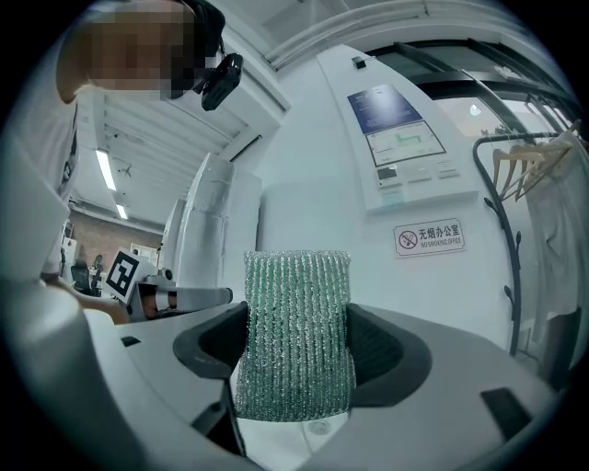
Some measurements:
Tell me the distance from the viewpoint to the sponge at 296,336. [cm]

About 7.3 cm

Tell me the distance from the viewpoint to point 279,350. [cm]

About 6.9 cm

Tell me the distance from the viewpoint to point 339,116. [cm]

About 71.4 cm

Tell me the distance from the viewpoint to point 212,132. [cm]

About 128.4 cm

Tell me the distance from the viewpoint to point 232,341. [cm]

About 6.1 cm

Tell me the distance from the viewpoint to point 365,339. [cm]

About 6.1 cm

